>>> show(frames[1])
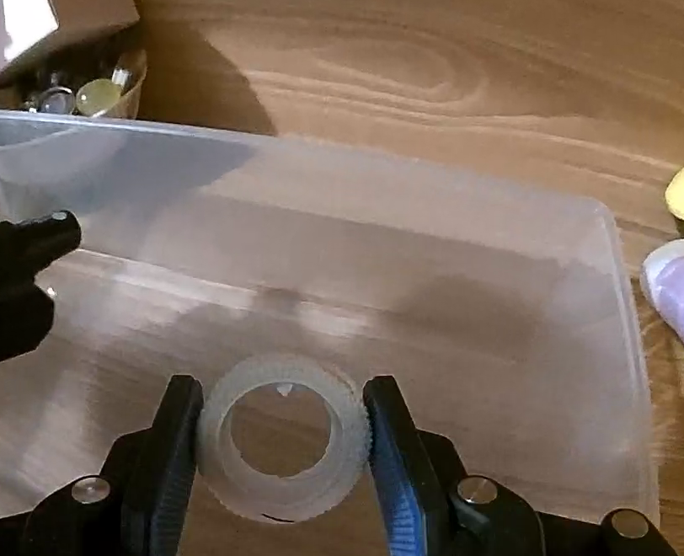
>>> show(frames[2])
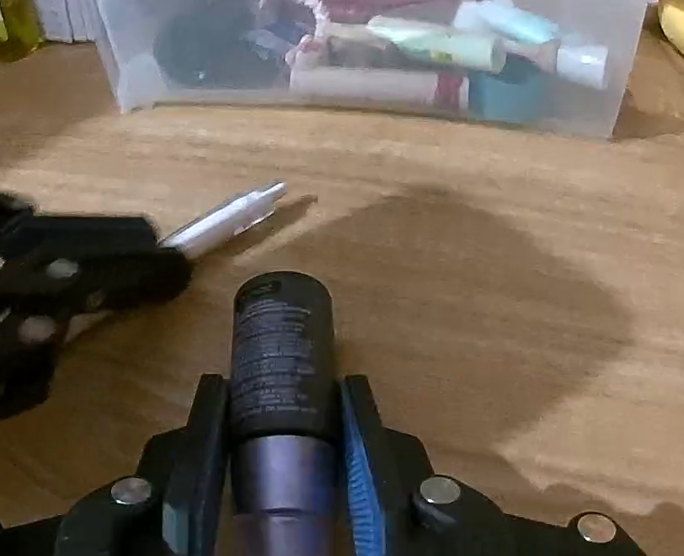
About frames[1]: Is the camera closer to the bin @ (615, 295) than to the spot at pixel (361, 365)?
Yes
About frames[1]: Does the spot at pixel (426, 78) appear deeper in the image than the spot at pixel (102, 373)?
Yes
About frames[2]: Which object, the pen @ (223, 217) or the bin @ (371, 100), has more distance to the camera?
The bin
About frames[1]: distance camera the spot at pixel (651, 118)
Approximately 21.8 centimetres
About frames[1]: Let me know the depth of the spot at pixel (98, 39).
Approximately 22.3 centimetres
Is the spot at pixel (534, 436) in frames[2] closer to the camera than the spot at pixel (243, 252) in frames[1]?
Yes
